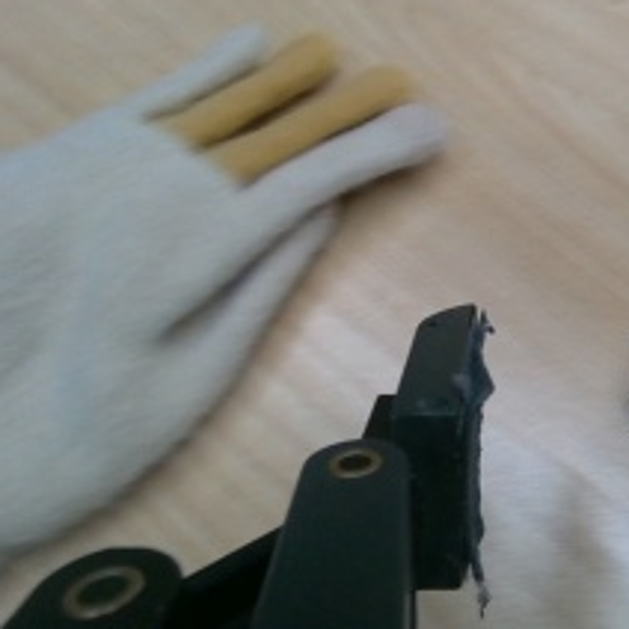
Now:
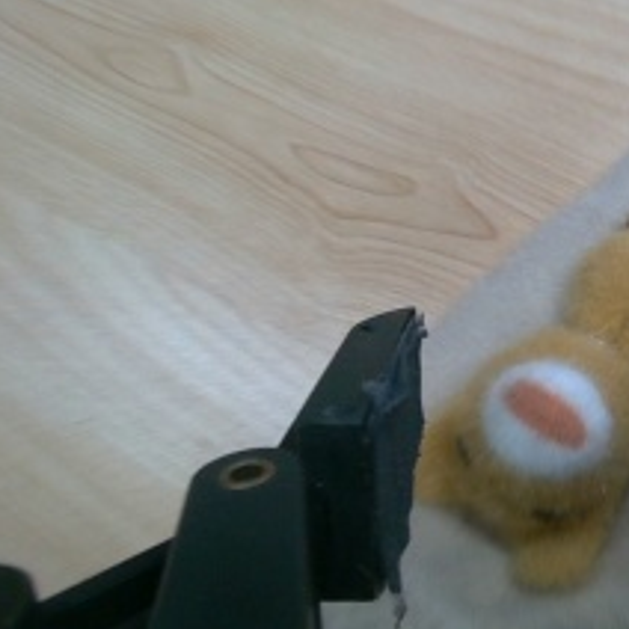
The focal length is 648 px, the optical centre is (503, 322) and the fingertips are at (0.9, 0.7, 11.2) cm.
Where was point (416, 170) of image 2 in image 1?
out of view
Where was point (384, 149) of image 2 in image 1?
out of view
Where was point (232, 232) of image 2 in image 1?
out of view
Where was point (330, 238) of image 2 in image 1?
out of view
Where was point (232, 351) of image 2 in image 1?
out of view
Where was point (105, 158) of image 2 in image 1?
[569, 41]
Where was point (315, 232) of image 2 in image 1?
out of view
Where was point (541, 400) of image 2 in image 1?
out of view
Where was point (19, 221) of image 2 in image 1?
[512, 75]
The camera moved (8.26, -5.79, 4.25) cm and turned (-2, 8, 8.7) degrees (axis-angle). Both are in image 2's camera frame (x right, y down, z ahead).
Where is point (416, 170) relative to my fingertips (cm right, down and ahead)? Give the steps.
In image 1: out of view, so can't triangulate
Depth ≈ 17.6 cm
Right of the camera = (x − centre x) × depth ÷ focal length = (416 − 503) × 17.6 ÷ 648 = -2.4 cm
Down from the camera = (y − centre y) × depth ÷ focal length = (170 − 322) × 17.6 ÷ 648 = -4.1 cm
From the fingertips = (right, down, depth) − fingertips = (-2.4, -4.1, 17.6) − (0.9, 0.7, 11.2) = (-3.3, -4.8, 6.4) cm
Would the fingertips close on that exact spot? no
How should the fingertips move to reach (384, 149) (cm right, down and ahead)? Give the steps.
In image 1: out of view, so can't triangulate
Depth ≈ 17.9 cm
Right of the camera = (x − centre x) × depth ÷ focal length = (384 − 503) × 17.9 ÷ 648 = -3.3 cm
Down from the camera = (y − centre y) × depth ÷ focal length = (149 − 322) × 17.9 ÷ 648 = -4.8 cm
From the fingertips = (right, down, depth) − fingertips = (-3.3, -4.8, 17.9) − (0.9, 0.7, 11.2) = (-4.2, -5.5, 6.7) cm
Would the fingertips close on that exact spot? no
